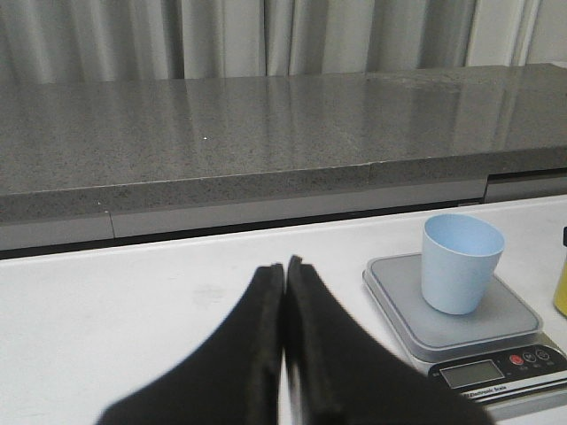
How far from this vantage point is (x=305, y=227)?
2.174 feet

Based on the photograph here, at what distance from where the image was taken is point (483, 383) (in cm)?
39.4

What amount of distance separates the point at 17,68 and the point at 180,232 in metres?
0.76

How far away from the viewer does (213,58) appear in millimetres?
1169

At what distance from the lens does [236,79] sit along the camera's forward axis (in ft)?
3.74

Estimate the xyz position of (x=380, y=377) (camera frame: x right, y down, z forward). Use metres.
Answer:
(0.015, 0.028, 0.067)

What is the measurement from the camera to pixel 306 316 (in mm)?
89

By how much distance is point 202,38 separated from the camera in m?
1.13

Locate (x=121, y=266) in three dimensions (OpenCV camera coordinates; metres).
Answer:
(-0.214, 0.098, 0.575)

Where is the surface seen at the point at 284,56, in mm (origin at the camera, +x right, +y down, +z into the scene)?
(2, -369, 1177)

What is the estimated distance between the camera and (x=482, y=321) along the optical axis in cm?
43.8

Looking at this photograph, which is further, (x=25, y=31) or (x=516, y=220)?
(x=25, y=31)

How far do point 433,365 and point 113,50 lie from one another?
102.0cm

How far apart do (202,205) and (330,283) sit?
21.5cm

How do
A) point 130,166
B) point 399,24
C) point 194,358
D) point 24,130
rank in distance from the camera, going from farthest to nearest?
point 399,24
point 24,130
point 130,166
point 194,358

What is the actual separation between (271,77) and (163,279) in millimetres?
749

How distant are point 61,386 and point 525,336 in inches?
17.62

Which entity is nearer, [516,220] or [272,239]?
[272,239]

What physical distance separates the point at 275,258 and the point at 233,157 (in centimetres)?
17.4

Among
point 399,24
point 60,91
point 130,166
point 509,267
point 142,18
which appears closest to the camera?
point 509,267

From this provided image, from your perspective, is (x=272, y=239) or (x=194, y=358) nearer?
(x=194, y=358)

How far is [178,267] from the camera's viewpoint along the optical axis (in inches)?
22.59

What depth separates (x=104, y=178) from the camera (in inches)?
23.51
